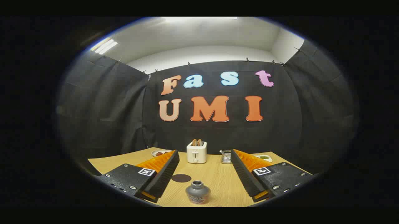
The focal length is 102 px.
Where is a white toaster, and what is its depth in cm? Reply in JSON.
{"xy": [196, 152], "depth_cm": 61.7}
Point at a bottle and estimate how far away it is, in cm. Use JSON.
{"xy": [197, 192], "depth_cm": 25.2}
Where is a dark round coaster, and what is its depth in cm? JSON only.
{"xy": [181, 178], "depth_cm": 44.3}
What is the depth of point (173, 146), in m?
1.012
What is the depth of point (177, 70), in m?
1.071
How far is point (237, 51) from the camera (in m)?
1.265
